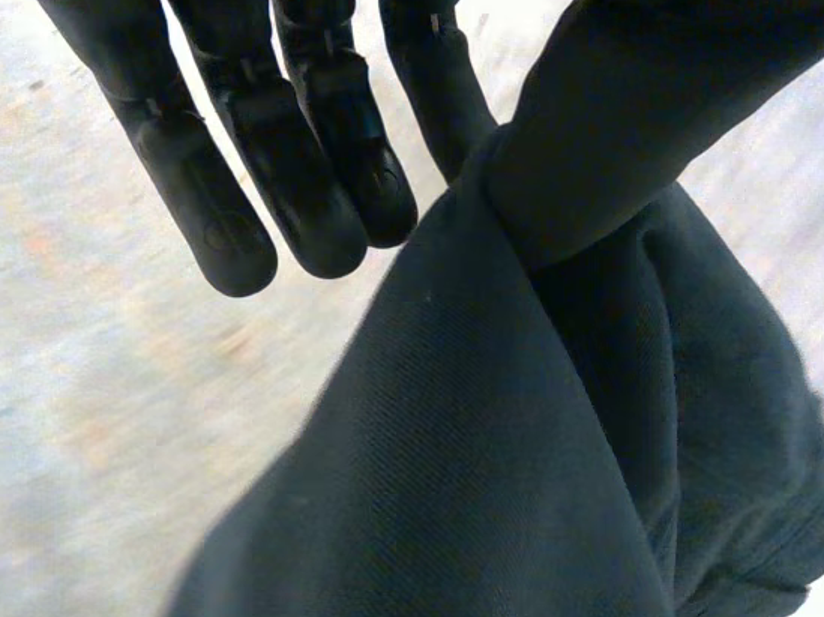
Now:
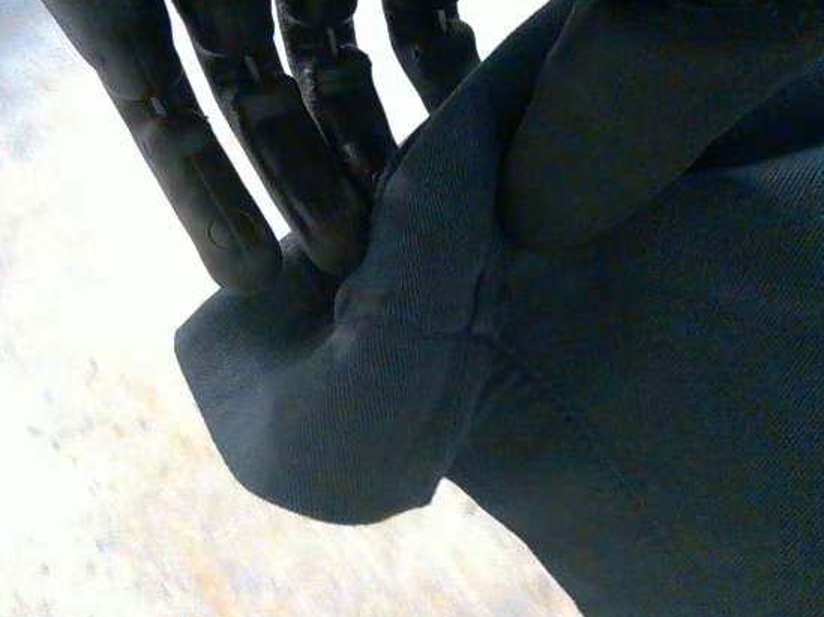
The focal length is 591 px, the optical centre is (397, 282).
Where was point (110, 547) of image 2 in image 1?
out of view
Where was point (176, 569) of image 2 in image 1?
[0, 223]
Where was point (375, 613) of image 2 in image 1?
[191, 281]
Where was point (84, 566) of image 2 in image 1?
out of view
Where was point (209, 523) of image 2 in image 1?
[38, 189]
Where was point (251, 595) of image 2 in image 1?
[76, 253]
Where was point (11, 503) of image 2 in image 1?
out of view
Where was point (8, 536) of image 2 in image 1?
out of view
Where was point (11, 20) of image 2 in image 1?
out of view
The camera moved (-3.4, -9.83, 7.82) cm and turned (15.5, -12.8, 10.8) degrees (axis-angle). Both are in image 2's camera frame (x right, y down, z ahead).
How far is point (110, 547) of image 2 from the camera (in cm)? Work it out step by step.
Match in image 1: out of view, so can't triangulate
Estimated depth ≈ 54.6 cm
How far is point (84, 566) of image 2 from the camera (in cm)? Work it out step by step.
Match in image 1: out of view, so can't triangulate
Estimated depth ≈ 54.1 cm
